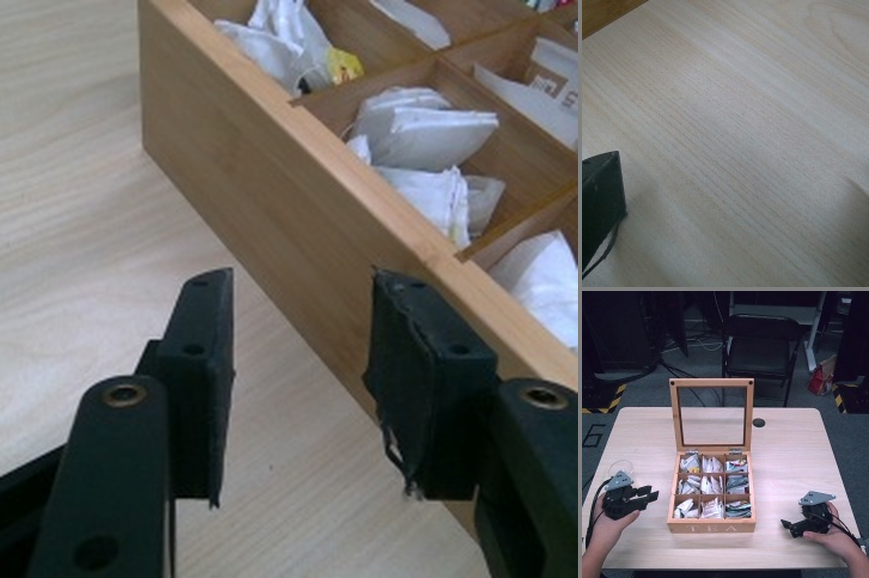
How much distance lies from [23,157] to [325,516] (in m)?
0.197

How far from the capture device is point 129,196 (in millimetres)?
228

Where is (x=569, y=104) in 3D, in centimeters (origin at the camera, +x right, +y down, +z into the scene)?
(11.7, -7.7, 22.5)

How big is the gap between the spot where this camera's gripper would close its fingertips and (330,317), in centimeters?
6.8

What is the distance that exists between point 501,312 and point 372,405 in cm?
7.0

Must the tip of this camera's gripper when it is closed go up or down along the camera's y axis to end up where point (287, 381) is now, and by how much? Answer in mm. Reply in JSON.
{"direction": "down", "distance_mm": 27}

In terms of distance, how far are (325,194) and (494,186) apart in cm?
7.6

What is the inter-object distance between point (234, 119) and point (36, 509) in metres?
0.140

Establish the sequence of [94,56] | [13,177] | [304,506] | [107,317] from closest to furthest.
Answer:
1. [304,506]
2. [107,317]
3. [13,177]
4. [94,56]

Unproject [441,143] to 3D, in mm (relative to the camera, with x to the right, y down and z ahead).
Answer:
(52, -50, 183)

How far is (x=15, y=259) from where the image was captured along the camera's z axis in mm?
199

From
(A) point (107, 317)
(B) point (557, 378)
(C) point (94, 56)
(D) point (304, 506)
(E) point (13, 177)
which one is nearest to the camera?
(B) point (557, 378)

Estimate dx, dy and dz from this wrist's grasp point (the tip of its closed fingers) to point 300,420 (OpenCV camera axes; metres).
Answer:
(0.000, 0.039, 0.071)

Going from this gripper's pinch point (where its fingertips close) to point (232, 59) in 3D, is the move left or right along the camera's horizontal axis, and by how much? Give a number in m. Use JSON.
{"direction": "left", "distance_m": 0.022}

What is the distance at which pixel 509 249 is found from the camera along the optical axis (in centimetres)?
16.5

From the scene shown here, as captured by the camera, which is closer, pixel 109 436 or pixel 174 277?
pixel 109 436

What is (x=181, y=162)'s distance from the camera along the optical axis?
8.68 inches

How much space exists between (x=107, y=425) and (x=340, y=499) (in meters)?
0.127

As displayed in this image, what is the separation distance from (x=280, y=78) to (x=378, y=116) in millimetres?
37

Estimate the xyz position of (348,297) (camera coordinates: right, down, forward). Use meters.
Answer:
(0.019, 0.003, 0.169)

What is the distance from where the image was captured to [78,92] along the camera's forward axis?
0.262 m

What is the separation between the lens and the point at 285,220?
17.8cm

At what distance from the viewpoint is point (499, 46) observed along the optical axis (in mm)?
220

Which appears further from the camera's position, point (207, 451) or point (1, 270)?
point (1, 270)

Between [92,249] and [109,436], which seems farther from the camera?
[92,249]

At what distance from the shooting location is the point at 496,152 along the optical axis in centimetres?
19.3

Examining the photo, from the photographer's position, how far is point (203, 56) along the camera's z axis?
17.4cm
